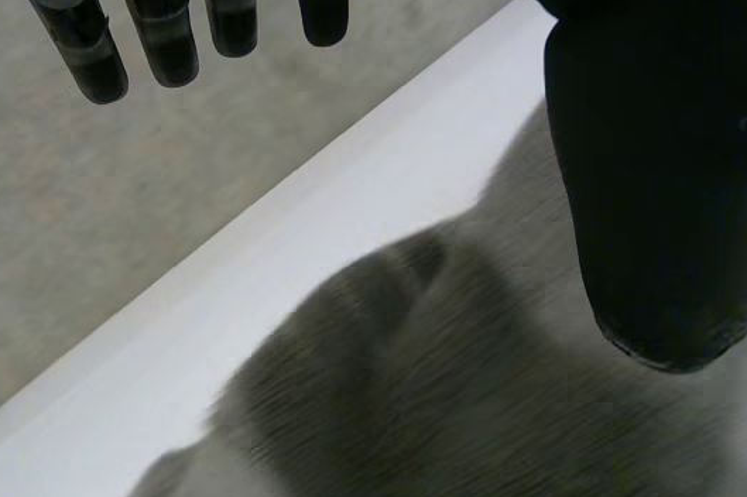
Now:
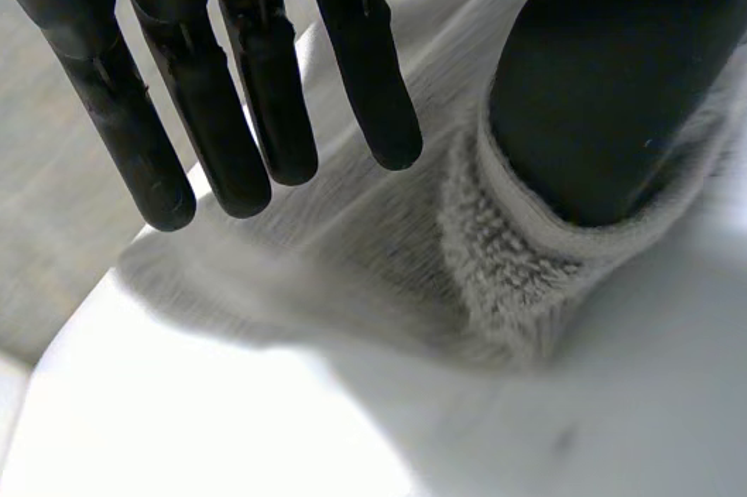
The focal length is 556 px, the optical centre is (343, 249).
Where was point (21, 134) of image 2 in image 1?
[8, 224]
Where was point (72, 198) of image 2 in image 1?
[40, 288]
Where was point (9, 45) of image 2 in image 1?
[17, 146]
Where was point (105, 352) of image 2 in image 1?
[24, 457]
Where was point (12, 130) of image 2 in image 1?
[0, 219]
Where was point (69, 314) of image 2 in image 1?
[10, 396]
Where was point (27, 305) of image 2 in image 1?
out of view
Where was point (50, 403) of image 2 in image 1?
out of view
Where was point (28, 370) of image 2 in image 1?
out of view
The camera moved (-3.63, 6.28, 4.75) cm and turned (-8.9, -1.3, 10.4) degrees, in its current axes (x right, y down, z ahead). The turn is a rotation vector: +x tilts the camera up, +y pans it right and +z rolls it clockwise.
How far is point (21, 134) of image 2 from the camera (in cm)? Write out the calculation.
Same point in image 1: (8, 224)
Lens distortion: small
With the camera's turn undone = (8, 224) rotated by (8.9, 1.3, -10.4) degrees = (15, 198)
Parallax in y = 198 − 134 = 64 px
Pixels from centre = 198 − 249 = -51 px
Depth = (focal length × move down − pixels from centre × move ahead) ÷ parallax = (556 × 6.28 − (-51) × 4.75) ÷ 64 = (3491.68 − (-242.25)) ÷ 64 = 3733.93 ÷ 64 = 58.3 cm
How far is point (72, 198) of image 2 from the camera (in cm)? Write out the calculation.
Same point in image 1: (40, 288)
Lens distortion: small
With the camera's turn undone = (40, 288) rotated by (8.9, 1.3, -10.4) degrees = (62, 254)
Parallax in y = 254 − 198 = 56 px
Pixels from centre = 254 − 249 = 5 px
Depth = (focal length × move down − pixels from centre × move ahead) ÷ parallax = (556 × 6.28 − 5 × 4.75) ÷ 56 = (3491.68 − 23.75) ÷ 56 = 3467.93 ÷ 56 = 61.9 cm
